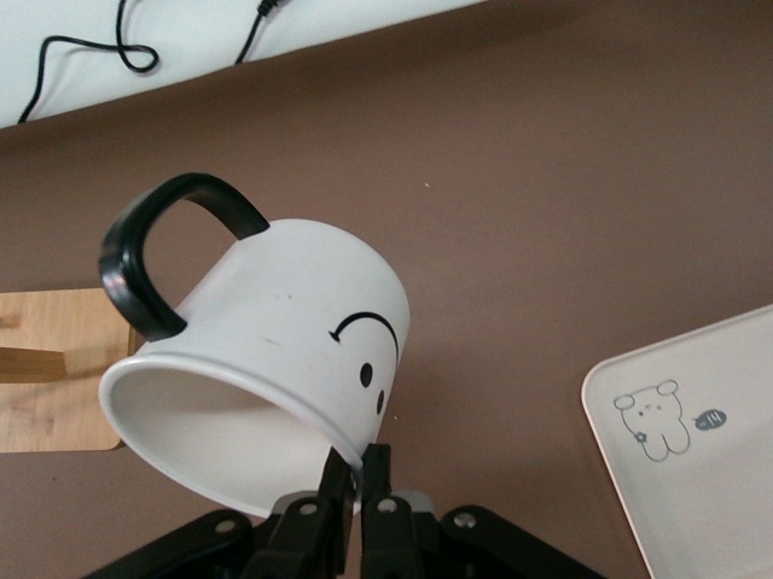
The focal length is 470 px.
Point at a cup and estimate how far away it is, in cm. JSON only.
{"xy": [269, 370], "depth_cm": 12.8}
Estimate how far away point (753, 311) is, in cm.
42.4
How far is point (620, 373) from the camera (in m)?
0.425
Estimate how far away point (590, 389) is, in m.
0.424
